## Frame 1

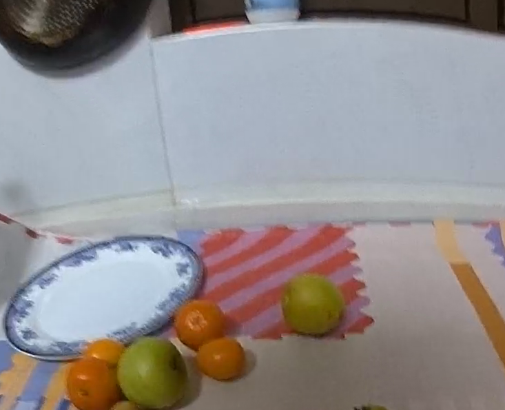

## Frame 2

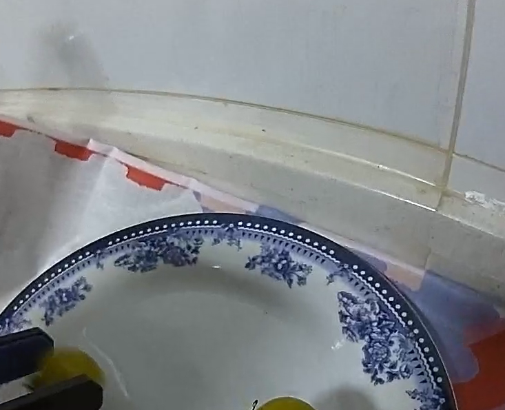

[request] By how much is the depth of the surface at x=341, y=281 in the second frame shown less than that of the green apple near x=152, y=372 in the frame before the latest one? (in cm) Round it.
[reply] 8
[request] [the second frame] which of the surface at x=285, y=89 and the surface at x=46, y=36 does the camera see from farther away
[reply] surface at x=46, y=36
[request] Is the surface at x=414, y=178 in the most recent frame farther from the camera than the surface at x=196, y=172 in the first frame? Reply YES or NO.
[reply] NO
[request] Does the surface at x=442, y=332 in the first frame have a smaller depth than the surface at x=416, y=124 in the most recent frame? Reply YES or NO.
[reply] NO
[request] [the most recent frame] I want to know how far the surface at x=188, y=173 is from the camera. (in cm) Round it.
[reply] 23
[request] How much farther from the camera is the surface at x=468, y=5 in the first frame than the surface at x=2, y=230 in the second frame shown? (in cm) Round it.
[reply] 24
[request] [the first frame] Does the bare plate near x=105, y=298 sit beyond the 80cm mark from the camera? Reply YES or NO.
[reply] NO
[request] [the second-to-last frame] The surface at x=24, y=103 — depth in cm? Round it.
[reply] 49
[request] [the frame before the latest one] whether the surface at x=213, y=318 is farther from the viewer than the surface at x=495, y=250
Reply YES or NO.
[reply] NO
